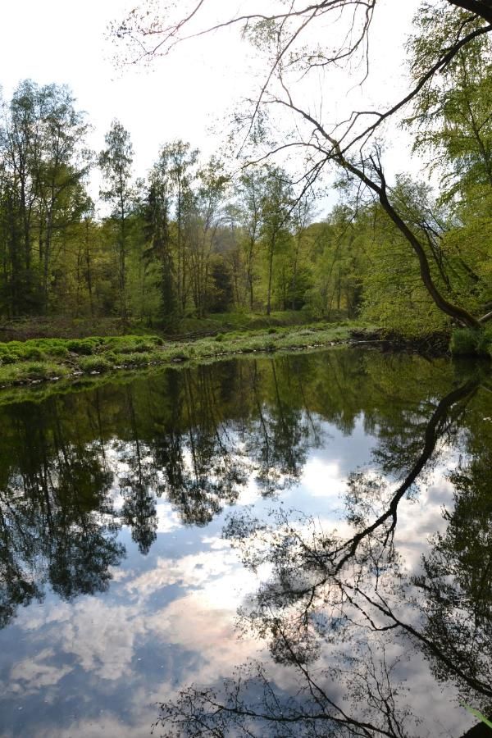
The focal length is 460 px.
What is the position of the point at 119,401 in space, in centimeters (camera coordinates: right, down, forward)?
(-357, 91, 1298)

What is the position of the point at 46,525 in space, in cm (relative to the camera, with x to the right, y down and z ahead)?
(-221, 173, 509)

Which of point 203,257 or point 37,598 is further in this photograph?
point 203,257

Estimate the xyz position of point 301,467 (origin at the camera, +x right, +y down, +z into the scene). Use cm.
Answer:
(81, 144, 674)

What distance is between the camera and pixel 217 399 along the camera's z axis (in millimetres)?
12680

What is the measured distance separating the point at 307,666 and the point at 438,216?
17298 mm

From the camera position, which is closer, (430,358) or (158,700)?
(158,700)

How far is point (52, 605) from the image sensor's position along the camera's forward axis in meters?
3.66

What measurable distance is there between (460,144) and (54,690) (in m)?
15.9

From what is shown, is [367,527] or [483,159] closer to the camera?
[367,527]

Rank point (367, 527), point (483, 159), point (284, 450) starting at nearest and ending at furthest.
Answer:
point (367, 527), point (284, 450), point (483, 159)

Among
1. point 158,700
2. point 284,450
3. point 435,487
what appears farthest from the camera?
point 284,450

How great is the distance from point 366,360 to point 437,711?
19214 millimetres

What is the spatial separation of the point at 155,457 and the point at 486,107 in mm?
10060

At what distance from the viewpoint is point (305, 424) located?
934cm

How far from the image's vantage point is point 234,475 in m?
6.56

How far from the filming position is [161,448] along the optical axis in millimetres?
8000

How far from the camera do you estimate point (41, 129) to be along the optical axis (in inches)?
1132

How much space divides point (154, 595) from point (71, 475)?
353 centimetres

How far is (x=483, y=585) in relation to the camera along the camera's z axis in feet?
11.4

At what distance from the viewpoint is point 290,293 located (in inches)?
2000

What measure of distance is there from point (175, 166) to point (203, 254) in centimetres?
835

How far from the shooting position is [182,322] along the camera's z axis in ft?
118
